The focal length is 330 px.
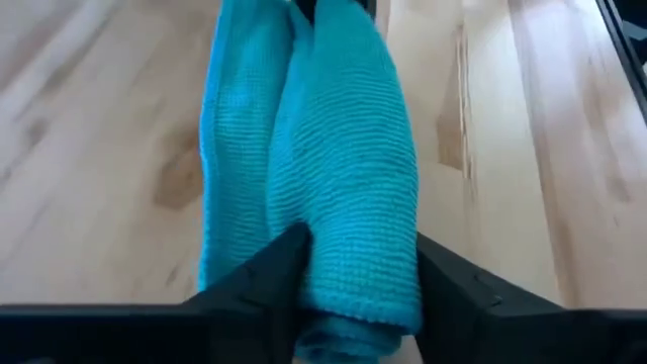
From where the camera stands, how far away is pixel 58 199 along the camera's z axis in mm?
98

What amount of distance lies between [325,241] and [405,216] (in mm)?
23

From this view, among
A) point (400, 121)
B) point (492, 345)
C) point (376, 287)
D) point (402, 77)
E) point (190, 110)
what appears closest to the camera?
point (492, 345)

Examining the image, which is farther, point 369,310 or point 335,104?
point 335,104

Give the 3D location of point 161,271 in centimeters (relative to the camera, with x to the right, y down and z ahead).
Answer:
(-5.0, 2.6, 9.8)

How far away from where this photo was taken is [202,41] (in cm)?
13.9

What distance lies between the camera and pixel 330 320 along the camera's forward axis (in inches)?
3.10

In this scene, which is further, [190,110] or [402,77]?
[402,77]

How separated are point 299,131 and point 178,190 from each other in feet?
0.149

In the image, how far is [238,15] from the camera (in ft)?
0.439

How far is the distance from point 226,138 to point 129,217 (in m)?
0.040

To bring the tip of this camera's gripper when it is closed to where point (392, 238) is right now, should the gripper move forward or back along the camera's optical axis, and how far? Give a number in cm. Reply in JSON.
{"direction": "back", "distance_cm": 2.6}

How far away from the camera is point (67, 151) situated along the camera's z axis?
0.344 ft

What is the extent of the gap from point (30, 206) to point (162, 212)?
1.40 inches

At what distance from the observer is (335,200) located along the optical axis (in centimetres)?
9.2

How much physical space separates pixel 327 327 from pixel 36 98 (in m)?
0.121

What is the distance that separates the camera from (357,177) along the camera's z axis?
9.2 centimetres

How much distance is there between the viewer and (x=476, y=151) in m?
0.155

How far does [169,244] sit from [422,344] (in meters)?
0.079

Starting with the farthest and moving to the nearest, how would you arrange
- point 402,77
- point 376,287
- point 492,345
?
point 402,77 > point 376,287 > point 492,345

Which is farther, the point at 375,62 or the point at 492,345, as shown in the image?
the point at 375,62

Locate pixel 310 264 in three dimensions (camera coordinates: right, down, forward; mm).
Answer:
(-4, 21, 87)

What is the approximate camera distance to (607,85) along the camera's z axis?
8.38 inches

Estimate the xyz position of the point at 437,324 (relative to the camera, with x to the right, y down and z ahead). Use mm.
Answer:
(26, 33, 76)

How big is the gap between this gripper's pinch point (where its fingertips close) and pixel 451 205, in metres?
0.052

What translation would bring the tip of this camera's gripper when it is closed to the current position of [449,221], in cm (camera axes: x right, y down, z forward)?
(4.0, -0.4, 2.4)

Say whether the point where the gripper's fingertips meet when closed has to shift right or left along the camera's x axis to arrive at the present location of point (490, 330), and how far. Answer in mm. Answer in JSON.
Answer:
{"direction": "right", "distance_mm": 19}
